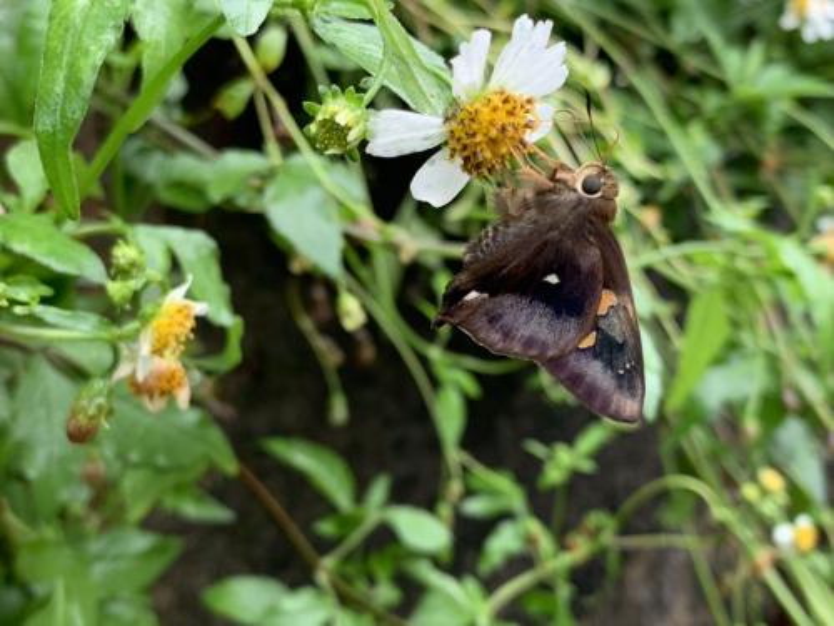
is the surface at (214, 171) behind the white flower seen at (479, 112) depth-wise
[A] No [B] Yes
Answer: B
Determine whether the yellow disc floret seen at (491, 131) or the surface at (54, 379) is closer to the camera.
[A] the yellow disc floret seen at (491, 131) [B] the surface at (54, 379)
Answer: A
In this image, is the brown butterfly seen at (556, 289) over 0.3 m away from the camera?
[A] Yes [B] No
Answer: B
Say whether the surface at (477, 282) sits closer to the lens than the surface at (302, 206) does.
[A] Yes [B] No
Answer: A
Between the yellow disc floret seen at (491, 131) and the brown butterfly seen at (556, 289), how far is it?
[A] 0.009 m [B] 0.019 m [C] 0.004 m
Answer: B
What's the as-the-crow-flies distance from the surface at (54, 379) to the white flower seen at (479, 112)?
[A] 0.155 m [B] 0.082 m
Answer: B
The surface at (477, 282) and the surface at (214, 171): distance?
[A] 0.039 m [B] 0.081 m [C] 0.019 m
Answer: B
